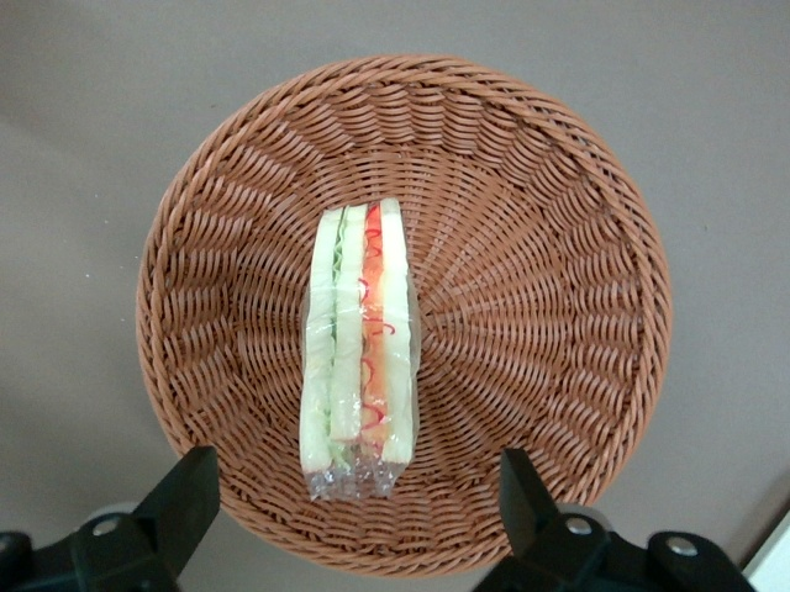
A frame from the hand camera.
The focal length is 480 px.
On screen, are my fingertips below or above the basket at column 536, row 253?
below
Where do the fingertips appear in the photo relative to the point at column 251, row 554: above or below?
above
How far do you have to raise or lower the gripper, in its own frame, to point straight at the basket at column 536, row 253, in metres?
0.060 m up
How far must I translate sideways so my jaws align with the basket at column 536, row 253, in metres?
0.097 m right
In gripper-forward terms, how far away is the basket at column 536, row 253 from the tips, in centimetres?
roughly 13.9 cm
